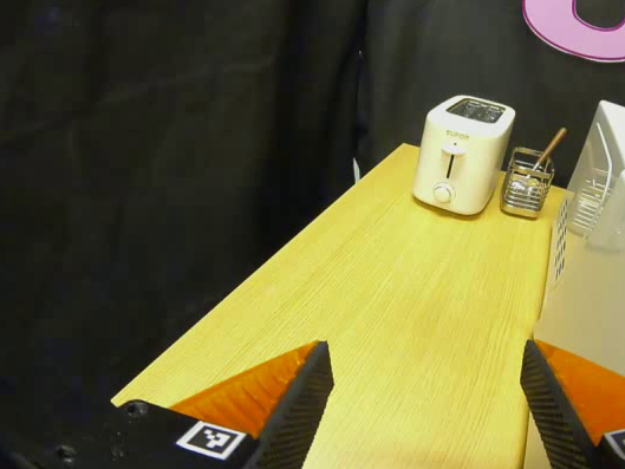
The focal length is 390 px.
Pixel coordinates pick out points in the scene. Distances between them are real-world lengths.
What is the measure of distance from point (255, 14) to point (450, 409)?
1.870 ft

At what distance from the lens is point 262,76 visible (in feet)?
1.64

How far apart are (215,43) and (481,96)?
52.5 centimetres

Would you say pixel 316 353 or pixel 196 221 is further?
pixel 196 221

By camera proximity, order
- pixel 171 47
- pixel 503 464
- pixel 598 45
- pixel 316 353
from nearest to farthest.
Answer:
pixel 316 353 → pixel 503 464 → pixel 171 47 → pixel 598 45

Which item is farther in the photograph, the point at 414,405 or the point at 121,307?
the point at 121,307

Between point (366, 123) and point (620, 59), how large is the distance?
557 millimetres

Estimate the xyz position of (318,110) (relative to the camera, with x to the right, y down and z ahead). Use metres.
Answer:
(0.002, -0.268, 0.696)

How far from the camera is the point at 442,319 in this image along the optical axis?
0.39 meters

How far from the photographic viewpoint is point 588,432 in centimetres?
6.7

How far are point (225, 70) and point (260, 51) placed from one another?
2.60 inches

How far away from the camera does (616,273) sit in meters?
0.19

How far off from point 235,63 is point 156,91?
12.4 centimetres

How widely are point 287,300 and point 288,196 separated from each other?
1.192 feet

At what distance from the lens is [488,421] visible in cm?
28.2

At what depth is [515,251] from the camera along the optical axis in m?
0.47

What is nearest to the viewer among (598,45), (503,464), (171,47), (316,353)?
(316,353)

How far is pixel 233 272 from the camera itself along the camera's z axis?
2.031ft

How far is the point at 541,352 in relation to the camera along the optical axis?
118mm

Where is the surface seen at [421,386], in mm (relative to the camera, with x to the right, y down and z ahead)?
(91, 167, 322)

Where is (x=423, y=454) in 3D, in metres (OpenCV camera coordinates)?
(0.074, 0.218, 0.265)

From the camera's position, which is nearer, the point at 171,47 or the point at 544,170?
the point at 171,47

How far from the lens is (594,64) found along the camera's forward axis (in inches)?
18.46
